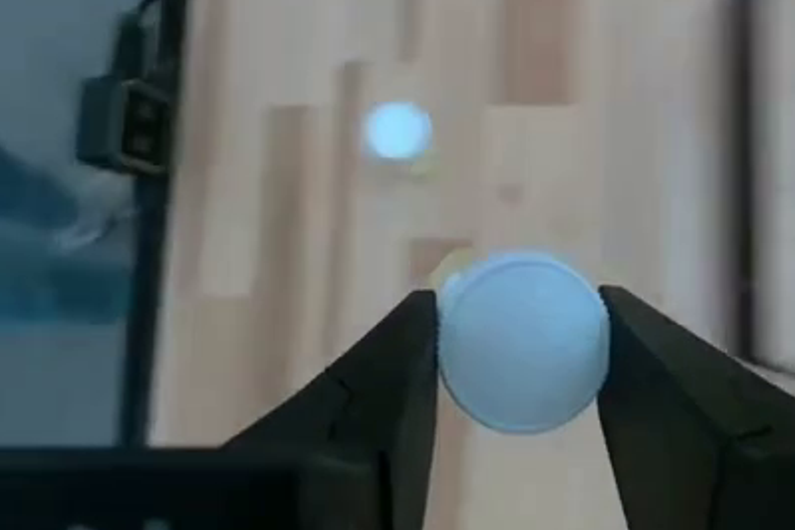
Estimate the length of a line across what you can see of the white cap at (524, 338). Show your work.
True size ≈ 2.6 cm
Edges: (524, 252), (524, 433)
Size in pixels = 433 - 252 = 181 px
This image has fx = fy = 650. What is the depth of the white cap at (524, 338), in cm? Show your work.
Distance = focal length · true size / size in pixels = 650 · 2.6 / 181 = 9.3 cm
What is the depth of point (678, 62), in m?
0.342
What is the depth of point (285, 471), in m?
0.042
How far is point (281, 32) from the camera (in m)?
0.379
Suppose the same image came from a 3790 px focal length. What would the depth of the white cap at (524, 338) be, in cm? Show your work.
Distance = focal length · true size / size in pixels = 3790 · 2.6 / 181 = 54.4 cm
